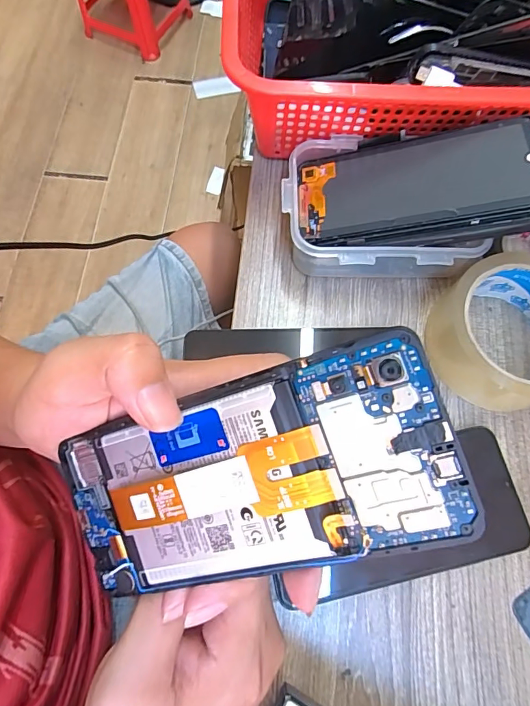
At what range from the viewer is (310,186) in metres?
0.30

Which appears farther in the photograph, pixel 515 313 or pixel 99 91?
pixel 99 91

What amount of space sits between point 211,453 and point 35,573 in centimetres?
22.8

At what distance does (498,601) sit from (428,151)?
0.951ft

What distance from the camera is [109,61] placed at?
53.56 inches

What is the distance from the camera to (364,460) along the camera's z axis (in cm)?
15.2

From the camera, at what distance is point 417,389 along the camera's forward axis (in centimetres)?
14.3

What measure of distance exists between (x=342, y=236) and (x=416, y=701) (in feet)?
0.92

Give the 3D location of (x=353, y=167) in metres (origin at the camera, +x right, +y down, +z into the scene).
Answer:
(0.063, -0.133, 0.296)

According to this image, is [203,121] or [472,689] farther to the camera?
[203,121]

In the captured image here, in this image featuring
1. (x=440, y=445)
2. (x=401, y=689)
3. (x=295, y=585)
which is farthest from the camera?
(x=401, y=689)

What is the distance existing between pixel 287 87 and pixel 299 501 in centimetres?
24.4

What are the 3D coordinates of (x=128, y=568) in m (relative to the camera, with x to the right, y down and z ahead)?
(-0.059, 0.093, 0.194)

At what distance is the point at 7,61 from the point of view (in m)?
1.35

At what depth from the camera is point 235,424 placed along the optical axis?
167mm

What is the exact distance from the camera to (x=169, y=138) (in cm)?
129.2

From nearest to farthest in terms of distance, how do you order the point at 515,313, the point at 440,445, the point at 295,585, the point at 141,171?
1. the point at 440,445
2. the point at 295,585
3. the point at 515,313
4. the point at 141,171

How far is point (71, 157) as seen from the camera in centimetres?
123.3

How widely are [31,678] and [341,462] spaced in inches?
10.75

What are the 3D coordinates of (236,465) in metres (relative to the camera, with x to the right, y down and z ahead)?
(-0.011, 0.043, 0.167)

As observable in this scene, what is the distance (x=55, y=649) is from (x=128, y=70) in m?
1.54

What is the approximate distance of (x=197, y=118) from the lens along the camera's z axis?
4.255 ft
